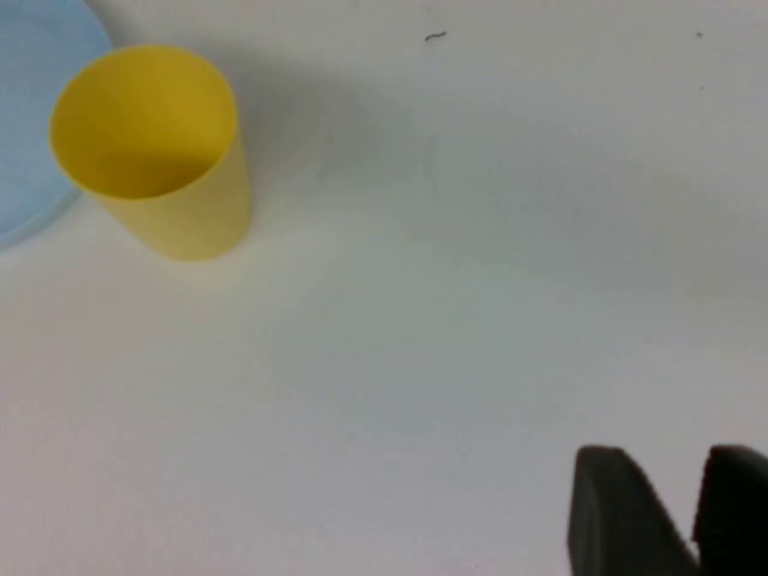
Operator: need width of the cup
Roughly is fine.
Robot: 11 centimeters
